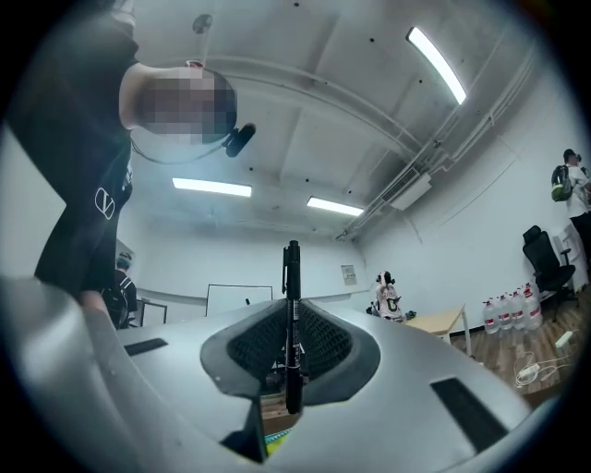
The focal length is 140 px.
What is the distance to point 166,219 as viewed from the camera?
2722 millimetres

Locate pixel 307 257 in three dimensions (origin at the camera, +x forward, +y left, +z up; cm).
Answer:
(361.6, -34.1, -60.7)

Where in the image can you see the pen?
[293, 306]

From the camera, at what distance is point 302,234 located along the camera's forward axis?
12.824 feet

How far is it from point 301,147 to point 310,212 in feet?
5.554

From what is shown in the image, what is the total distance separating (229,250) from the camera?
300.4cm

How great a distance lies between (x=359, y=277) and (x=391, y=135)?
3.599 meters

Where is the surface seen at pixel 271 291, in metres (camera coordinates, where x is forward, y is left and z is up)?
(2.704, 0.486, -1.167)

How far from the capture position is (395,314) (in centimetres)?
173.8

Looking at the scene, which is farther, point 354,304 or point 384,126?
point 354,304

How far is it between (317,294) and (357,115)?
361.6cm

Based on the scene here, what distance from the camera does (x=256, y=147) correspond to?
2102 mm

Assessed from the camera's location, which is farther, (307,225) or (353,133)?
(307,225)

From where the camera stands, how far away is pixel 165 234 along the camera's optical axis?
2570 mm

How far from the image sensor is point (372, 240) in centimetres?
389.9

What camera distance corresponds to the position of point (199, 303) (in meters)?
2.307

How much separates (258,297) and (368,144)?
142.63 inches

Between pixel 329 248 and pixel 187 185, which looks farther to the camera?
pixel 329 248
